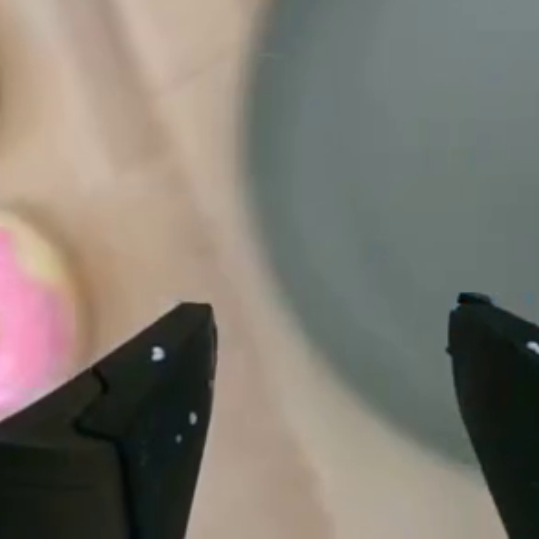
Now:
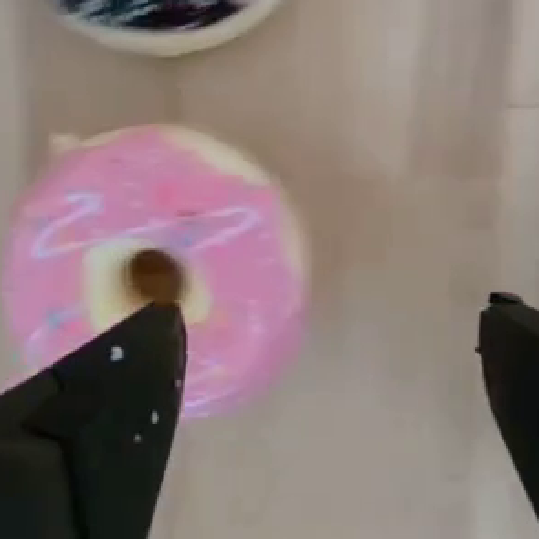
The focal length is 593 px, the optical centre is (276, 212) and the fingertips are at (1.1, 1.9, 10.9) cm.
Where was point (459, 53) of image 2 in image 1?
[109, 78]
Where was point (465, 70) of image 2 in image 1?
[118, 87]
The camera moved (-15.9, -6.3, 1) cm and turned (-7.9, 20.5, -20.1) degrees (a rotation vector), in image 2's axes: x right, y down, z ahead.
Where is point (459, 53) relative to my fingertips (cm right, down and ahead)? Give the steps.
In image 1: (109, 78)
Lens distortion: small
Corrected for the turn = (109, 78) rotated by (7.9, -20.5, 20.1) degrees = (-79, -148)
Disparity in x = -79 - 459 = -538 px
Pixels from centre = -79 - 276 = -355 px
Depth = (focal length * move right - pixels from centre * move ahead) / disparity = (593 * (-15.9) - (-355) * 1) / (-538) = (-9428.7 - (-355)) / (-538) = -9073.7 / (-538) = 16.9 cm
Right of the camera = (x - centre x) * depth / focal length = (459 - 276) * 16.9 / 593 = 5.2 cm
Down from the camera = (y - centre y) * depth / focal length = (53 - 212) * 16.9 / 593 = -4.5 cm
Offset = (right, down, depth) - fingertips = (5.2, -4.5, 16.9) - (1.1, 1.9, 10.9) = (4.1, -6.4, 6.0) cm
If I closed now, would that point be between the fingertips? no
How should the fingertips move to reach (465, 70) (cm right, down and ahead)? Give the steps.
In image 1: (118, 87)
Lens distortion: small
Corrected for the turn = (118, 87) rotated by (7.9, -20.5, 20.1) degrees = (-70, -131)
Disparity in x = -70 - 465 = -535 px
Pixels from centre = -70 - 276 = -346 px
Depth = (focal length * move right - pixels from centre * move ahead) / disparity = (593 * (-15.9) - (-346) * 1) / (-535) = (-9428.7 - (-346)) / (-535) = -9082.7 / (-535) = 17.0 cm
Right of the camera = (x - centre x) * depth / focal length = (465 - 276) * 17.0 / 593 = 5.4 cm
Down from the camera = (y - centre y) * depth / focal length = (70 - 212) * 17.0 / 593 = -4.1 cm
Offset = (right, down, depth) - fingertips = (5.4, -4.1, 17.0) - (1.1, 1.9, 10.9) = (4.3, -6.0, 6.1) cm
If I closed now, would that point be between the fingertips? no
